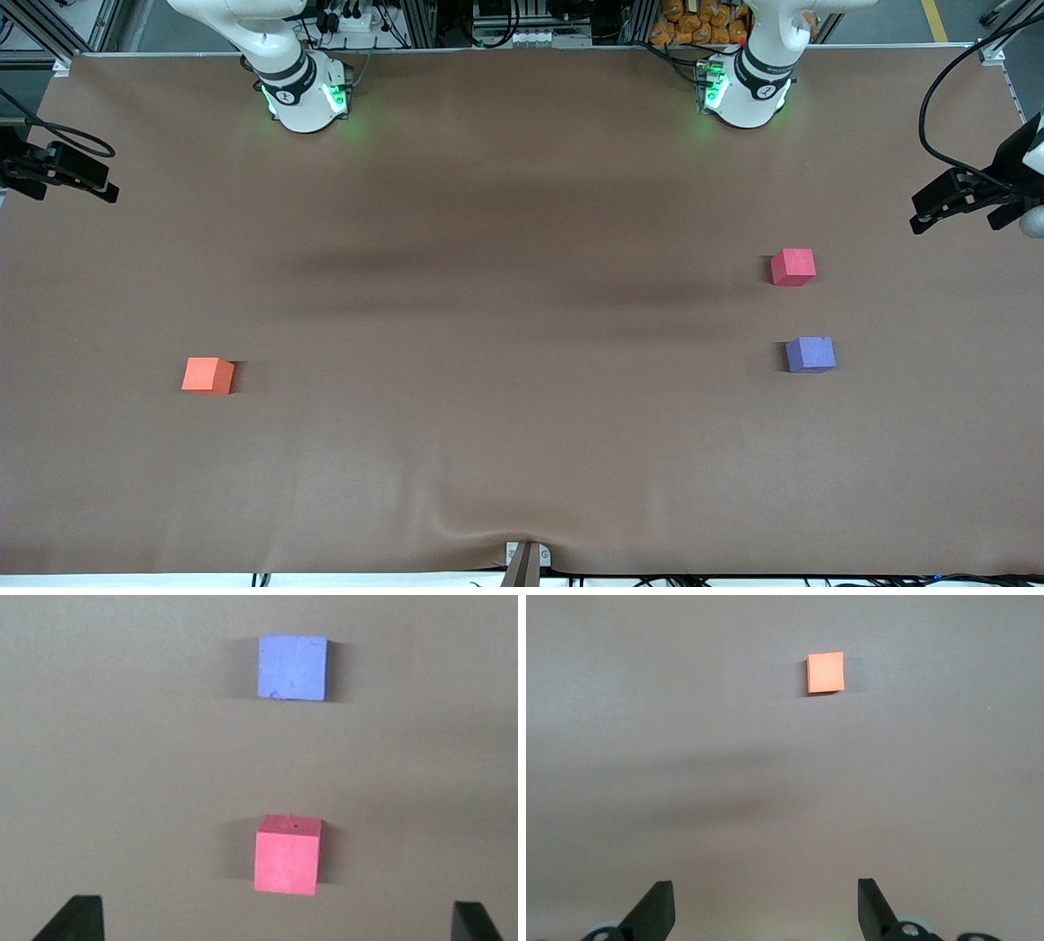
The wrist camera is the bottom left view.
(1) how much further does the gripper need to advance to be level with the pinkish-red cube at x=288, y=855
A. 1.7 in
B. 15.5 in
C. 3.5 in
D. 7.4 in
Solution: B. 15.5 in
